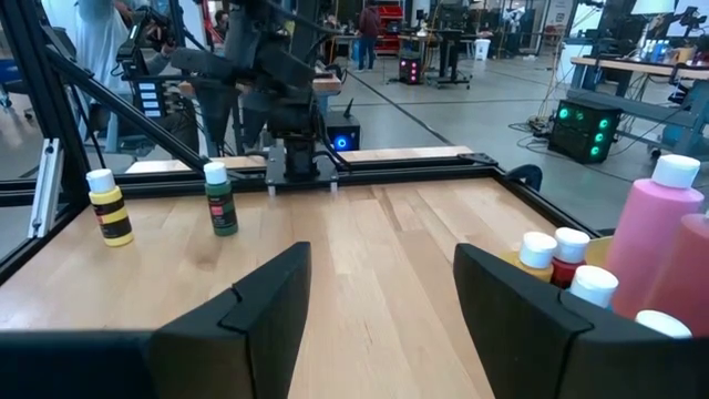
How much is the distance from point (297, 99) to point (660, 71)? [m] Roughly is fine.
About 3.17 metres
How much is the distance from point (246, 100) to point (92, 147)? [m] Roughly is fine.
About 0.32 metres
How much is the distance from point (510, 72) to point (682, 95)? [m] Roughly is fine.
About 3.19 metres
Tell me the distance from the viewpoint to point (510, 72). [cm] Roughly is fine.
About 599 centimetres
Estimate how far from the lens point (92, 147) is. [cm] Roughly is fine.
About 60 centimetres
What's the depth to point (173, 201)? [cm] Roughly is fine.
About 59 centimetres
